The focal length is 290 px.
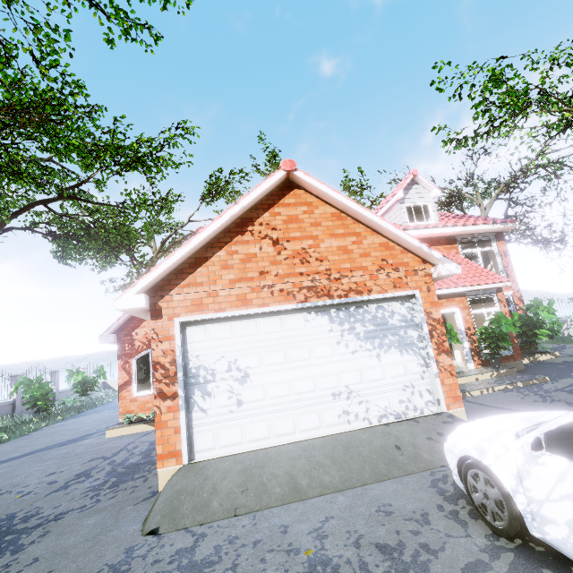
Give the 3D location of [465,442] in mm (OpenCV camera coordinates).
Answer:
(1996, 1746, 3201)

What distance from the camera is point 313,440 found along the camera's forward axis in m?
5.30

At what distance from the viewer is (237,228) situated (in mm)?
6039

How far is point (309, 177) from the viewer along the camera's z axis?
20.4ft

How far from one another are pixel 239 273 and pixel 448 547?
485 centimetres

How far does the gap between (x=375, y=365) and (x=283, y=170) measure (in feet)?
15.0

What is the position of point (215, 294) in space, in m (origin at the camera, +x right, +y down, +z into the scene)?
(-1.41, 0.15, 5.68)

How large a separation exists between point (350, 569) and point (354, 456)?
2.12 meters

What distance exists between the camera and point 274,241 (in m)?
6.10

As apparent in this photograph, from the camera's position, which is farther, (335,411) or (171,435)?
(335,411)

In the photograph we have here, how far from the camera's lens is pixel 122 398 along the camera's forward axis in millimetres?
10320

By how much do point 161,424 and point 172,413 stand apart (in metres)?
0.25

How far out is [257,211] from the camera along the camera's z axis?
20.3 ft

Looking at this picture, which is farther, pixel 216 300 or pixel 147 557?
pixel 216 300

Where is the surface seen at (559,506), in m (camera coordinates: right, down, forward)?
(2.14, 1.72, 2.24)

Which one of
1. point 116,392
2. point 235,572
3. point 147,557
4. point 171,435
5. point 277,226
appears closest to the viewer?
point 235,572

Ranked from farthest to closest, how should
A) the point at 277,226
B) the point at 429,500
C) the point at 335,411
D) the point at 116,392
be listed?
the point at 116,392 > the point at 277,226 > the point at 335,411 > the point at 429,500

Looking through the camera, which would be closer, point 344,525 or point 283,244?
point 344,525

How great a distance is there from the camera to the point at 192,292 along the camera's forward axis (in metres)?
5.61

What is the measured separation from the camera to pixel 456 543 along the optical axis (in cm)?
281

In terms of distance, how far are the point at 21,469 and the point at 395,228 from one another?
10.7 m

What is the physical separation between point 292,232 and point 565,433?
5.01 meters

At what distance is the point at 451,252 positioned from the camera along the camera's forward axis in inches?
539
